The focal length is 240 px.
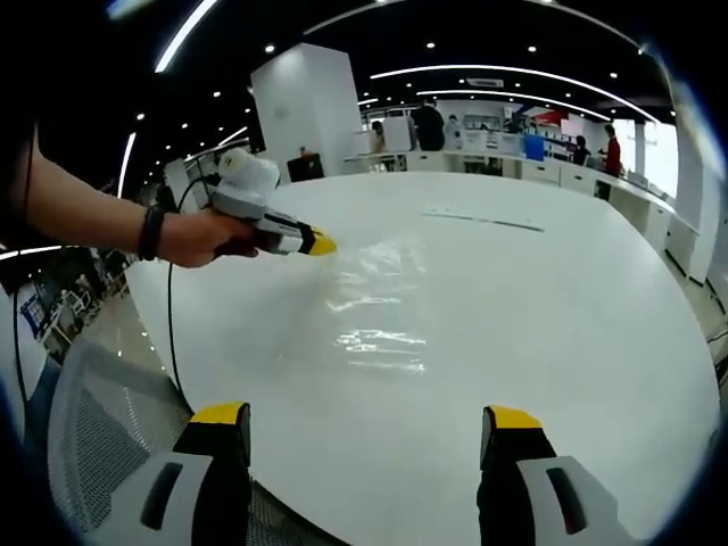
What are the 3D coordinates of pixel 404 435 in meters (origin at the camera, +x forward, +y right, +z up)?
(0.165, 0.032, -0.115)

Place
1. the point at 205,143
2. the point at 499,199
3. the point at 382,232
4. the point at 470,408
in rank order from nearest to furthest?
the point at 470,408, the point at 382,232, the point at 499,199, the point at 205,143

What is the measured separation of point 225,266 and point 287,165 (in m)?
2.541

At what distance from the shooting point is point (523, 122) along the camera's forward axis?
3.090m

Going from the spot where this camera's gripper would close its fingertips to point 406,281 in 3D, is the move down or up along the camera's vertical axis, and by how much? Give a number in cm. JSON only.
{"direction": "up", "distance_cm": 6.7}

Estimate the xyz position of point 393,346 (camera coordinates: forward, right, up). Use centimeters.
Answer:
(24.4, 2.9, -5.8)

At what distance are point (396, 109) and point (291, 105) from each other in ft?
11.284

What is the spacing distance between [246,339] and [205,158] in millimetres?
6503

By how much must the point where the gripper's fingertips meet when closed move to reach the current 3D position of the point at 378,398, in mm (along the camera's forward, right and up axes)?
(70, 1, -41)

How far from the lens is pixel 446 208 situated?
555 mm

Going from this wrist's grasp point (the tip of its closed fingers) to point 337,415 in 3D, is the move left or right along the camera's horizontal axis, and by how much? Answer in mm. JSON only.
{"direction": "left", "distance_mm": 35}

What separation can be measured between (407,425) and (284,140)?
3.152 m

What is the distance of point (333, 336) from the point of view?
271 mm

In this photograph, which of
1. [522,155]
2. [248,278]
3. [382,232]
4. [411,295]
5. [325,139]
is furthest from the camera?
[325,139]

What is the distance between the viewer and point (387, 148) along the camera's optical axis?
83.83 inches

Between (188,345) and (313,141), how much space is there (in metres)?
2.688

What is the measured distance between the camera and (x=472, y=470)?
127mm

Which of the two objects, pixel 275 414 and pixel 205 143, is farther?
pixel 205 143

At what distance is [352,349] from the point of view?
25.0 centimetres

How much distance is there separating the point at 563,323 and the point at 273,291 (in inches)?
16.40

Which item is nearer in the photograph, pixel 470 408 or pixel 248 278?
pixel 470 408

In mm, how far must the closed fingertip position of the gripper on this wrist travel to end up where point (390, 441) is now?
74

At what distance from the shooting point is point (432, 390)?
7.64 inches

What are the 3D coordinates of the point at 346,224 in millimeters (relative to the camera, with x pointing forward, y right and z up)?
(557, -43, 155)

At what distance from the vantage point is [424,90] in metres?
4.006

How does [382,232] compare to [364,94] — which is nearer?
[382,232]

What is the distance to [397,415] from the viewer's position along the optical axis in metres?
0.181
